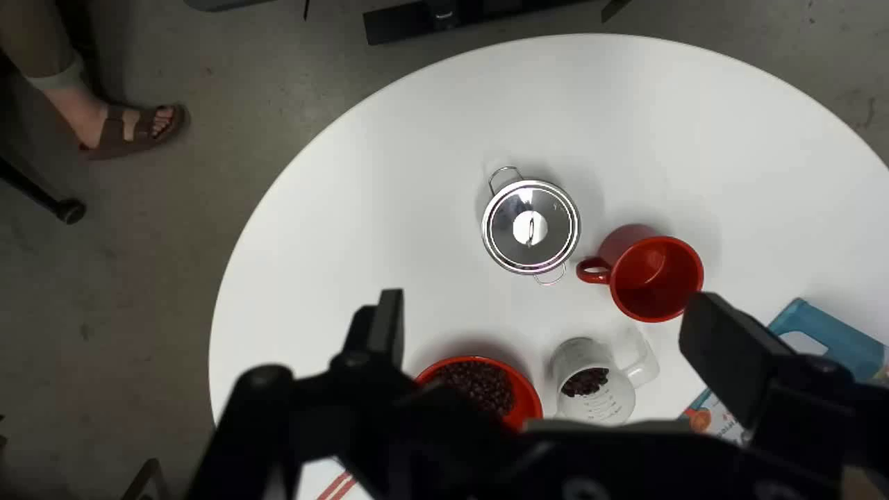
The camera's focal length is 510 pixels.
(1) If the handle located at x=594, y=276 were slid sideways to the nearer side edge of the photo, which edge would it reach, right or left?
Solution: right
(2) Which side should I shove the red cup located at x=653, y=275 from, right or left, so it slides out of the frame across the closer side edge?
Solution: left
